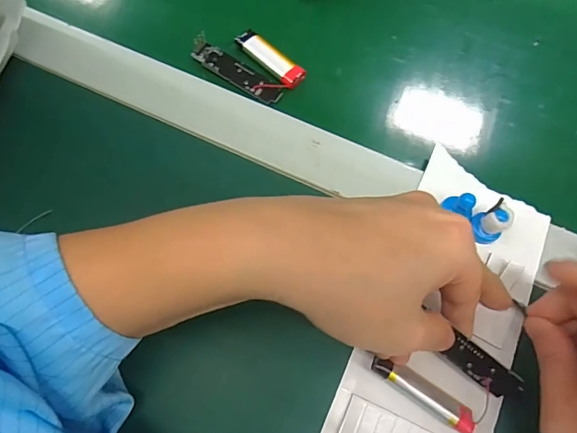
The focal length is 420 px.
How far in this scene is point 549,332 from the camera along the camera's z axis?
0.21m

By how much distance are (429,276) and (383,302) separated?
0.02 m

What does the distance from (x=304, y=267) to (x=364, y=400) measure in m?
0.11

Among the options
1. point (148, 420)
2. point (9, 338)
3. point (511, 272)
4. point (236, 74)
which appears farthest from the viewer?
point (236, 74)

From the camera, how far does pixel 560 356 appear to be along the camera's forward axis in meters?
0.20

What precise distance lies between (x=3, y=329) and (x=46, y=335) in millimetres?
14

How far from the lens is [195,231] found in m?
0.16

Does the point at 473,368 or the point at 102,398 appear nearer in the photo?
the point at 102,398

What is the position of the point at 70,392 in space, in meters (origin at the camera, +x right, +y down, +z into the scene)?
(-0.084, 0.068, 0.160)

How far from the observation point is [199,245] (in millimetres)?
154

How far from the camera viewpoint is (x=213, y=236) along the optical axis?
0.15 metres

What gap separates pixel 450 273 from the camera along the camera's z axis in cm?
17.0

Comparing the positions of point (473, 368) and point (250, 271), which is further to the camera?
point (473, 368)

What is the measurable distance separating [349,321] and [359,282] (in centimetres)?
1.6

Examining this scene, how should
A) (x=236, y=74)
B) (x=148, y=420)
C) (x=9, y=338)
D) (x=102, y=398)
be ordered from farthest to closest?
(x=236, y=74) > (x=148, y=420) > (x=102, y=398) > (x=9, y=338)

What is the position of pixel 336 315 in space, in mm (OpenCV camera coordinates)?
(18, 37, 156)

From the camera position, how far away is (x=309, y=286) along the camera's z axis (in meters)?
0.15

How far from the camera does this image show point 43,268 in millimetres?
155

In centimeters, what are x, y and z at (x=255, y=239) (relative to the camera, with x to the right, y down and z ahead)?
(-1.2, 0.8, 14.9)

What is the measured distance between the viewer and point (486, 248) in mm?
254

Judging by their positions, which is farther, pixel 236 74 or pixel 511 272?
pixel 236 74

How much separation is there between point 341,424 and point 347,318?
94 mm

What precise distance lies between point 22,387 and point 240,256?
8.4 cm
